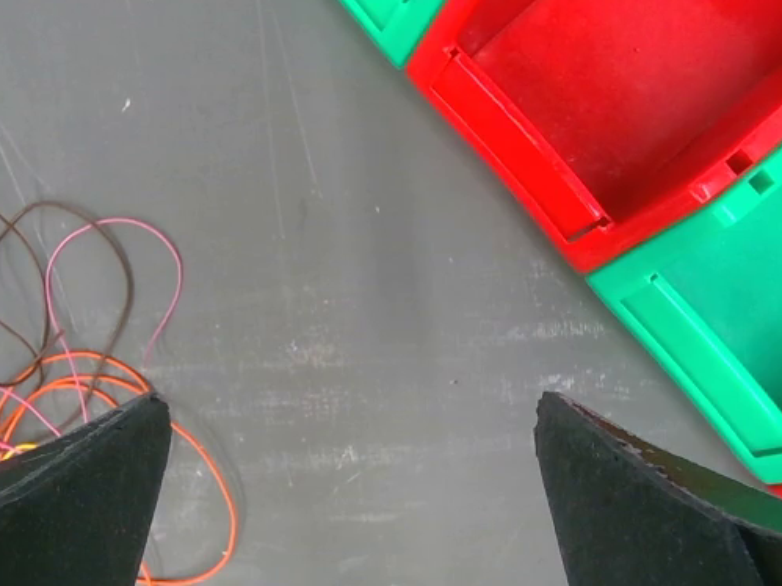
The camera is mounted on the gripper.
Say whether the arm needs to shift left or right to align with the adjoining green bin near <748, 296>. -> right
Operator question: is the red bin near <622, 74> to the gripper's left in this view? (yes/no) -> no
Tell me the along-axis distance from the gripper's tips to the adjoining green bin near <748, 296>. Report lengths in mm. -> around 112 mm
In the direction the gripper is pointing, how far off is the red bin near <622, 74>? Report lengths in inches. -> around 7.5 in
